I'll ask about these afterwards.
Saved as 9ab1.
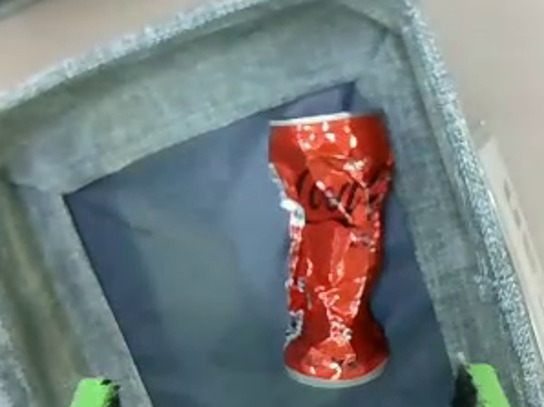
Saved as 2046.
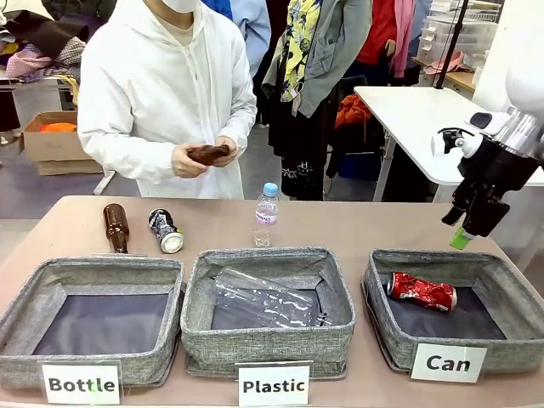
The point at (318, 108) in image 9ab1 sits 31 cm from the camera.
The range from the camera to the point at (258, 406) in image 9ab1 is 34 cm.
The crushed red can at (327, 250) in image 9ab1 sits 29 cm from the camera.
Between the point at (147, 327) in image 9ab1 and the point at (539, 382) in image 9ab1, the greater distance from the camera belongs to the point at (147, 327) in image 9ab1.
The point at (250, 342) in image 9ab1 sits 34 cm from the camera.
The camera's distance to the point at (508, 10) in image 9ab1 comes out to 31 cm.
